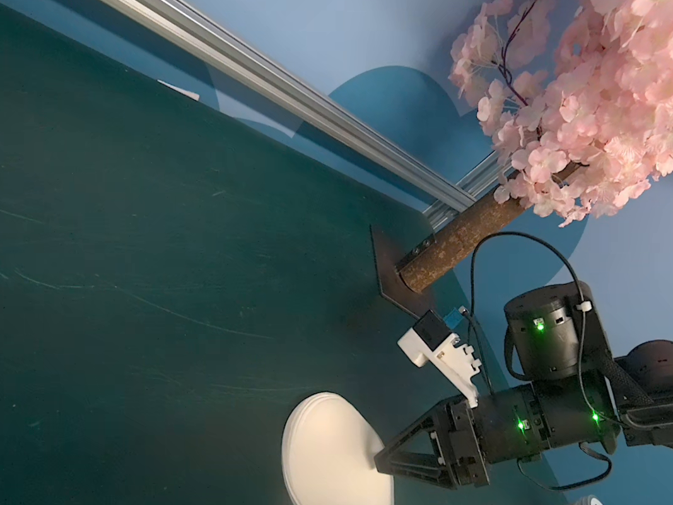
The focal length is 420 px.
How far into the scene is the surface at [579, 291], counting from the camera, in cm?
31.8 centimeters

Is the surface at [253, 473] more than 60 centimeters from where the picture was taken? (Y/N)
N

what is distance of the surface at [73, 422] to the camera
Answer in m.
0.247 meters

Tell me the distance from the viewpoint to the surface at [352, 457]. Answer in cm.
36.5 centimeters

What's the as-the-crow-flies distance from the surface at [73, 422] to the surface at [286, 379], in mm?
160 millimeters

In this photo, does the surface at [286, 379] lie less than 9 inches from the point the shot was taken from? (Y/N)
N

